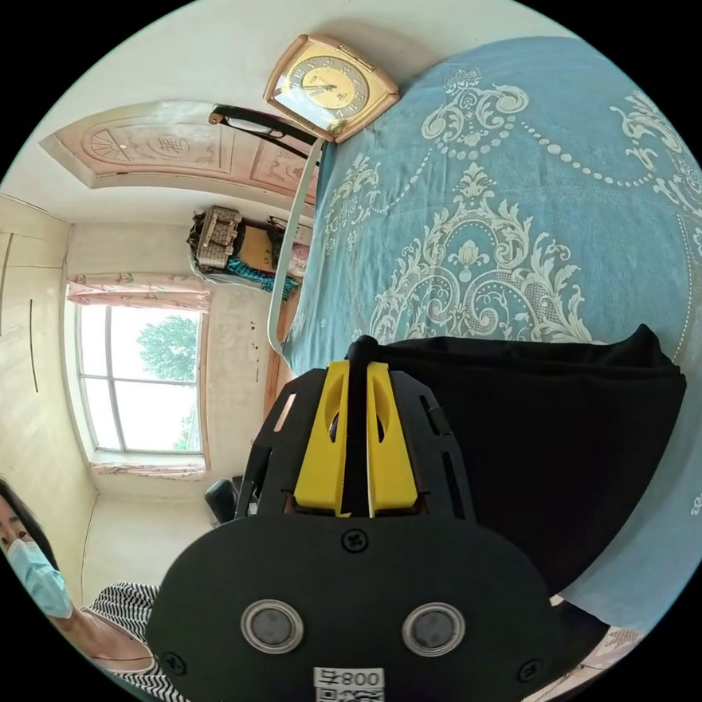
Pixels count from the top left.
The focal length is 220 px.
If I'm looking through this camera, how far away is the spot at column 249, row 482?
About 2.4 inches.

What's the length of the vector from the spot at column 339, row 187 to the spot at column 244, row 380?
Somewhere around 106.9 inches.

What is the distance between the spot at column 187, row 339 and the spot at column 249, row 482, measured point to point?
It's about 121.9 inches.

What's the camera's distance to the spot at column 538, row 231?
The depth is 7.0 inches.

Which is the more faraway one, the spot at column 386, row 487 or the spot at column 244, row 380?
My answer is the spot at column 244, row 380.

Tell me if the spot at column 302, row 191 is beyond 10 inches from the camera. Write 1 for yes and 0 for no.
1

